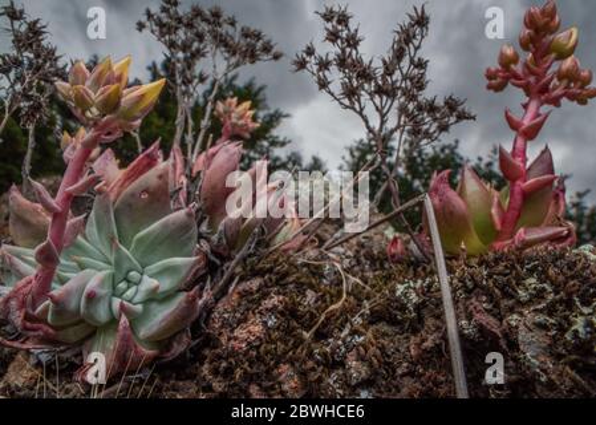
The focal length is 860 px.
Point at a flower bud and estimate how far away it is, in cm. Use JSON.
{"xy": [140, 101], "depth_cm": 33.4}
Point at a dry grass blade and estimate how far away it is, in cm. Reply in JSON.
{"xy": [446, 304], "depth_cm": 31.3}
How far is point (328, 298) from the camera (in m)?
0.381
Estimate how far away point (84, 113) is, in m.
0.330
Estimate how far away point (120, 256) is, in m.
0.361
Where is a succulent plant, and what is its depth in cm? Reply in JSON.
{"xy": [221, 191], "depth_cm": 42.4}
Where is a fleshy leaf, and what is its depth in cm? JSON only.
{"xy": [142, 203], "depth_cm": 37.6}
